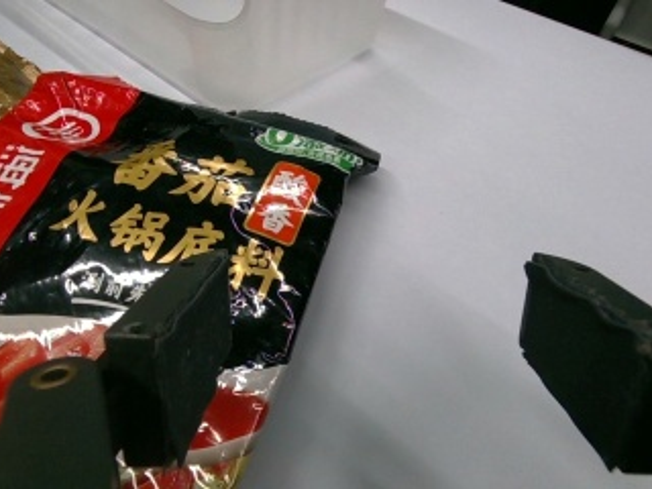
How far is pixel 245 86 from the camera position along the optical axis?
22.4cm

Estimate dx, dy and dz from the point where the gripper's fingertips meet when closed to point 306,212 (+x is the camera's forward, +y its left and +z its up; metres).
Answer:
(0.041, 0.017, 0.017)

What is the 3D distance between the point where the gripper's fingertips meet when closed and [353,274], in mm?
65

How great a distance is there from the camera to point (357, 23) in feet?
0.840

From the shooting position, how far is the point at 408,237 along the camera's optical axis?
0.629 feet

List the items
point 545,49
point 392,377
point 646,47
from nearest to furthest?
1. point 392,377
2. point 545,49
3. point 646,47

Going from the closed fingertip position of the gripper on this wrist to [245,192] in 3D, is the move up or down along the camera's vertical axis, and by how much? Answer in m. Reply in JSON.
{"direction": "up", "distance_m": 0.024}

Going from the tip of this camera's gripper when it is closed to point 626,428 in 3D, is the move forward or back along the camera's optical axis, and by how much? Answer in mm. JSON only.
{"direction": "back", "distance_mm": 46}

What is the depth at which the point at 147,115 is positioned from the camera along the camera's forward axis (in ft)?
0.583

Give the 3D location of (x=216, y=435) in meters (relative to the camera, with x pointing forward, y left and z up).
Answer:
(0.113, 0.028, -0.048)

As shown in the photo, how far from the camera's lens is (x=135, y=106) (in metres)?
0.182

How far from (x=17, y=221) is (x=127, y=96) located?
0.069 meters

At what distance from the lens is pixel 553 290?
0.271 ft

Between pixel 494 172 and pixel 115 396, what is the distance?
0.206 m

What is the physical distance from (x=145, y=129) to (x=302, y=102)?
0.334 ft

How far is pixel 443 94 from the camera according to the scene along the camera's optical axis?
0.266 m

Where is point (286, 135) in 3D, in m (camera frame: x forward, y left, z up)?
(0.176, 0.016, 0.043)

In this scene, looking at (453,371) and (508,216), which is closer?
(453,371)

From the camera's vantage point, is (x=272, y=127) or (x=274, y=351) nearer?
(x=274, y=351)

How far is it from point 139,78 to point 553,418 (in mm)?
256

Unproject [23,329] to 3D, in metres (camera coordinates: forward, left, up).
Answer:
(0.129, 0.088, -0.025)

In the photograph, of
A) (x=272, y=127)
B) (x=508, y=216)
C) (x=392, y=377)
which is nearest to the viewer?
(x=392, y=377)

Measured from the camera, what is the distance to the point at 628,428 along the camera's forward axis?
6.6 cm

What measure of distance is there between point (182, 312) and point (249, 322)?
0.062 metres

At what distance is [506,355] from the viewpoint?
158mm

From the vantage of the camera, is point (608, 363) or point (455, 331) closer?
point (608, 363)

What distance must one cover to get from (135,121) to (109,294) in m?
0.077
